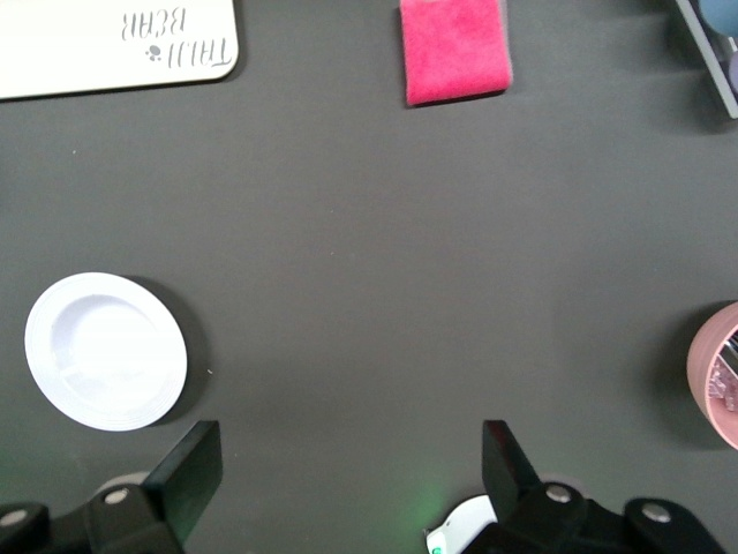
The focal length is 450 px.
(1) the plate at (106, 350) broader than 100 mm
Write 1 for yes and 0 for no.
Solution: 1
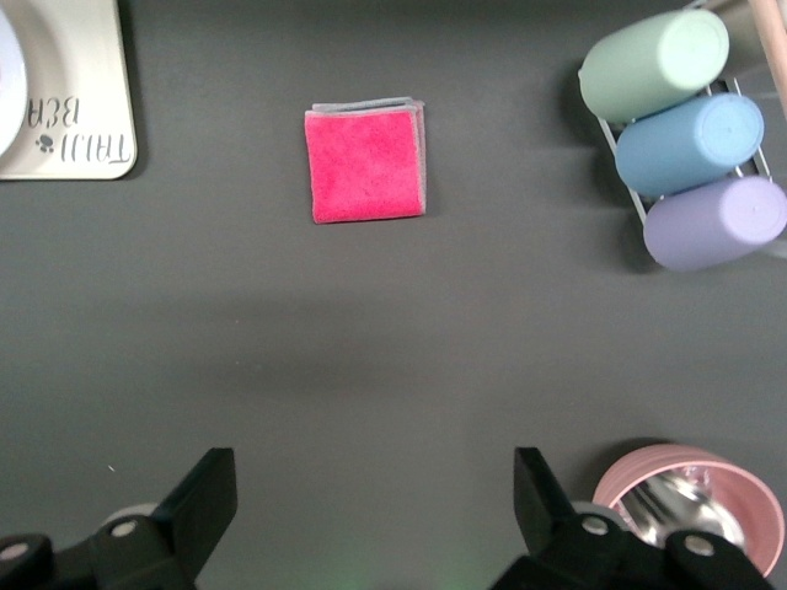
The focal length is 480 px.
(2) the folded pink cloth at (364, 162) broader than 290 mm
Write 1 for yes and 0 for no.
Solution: 0
